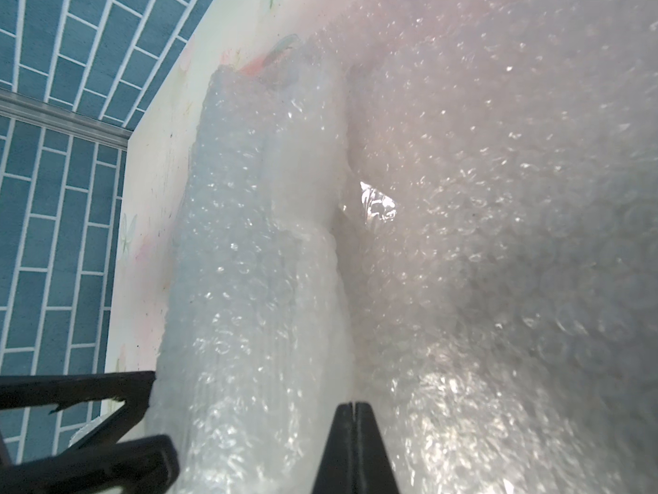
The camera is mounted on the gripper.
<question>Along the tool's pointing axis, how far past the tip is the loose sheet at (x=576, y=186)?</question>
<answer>Around 4.5 centimetres.</answer>
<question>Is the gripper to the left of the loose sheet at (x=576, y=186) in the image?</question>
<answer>Yep.</answer>
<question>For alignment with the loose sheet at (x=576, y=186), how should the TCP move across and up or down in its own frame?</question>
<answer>8.0 centimetres right and 5.2 centimetres up.</answer>
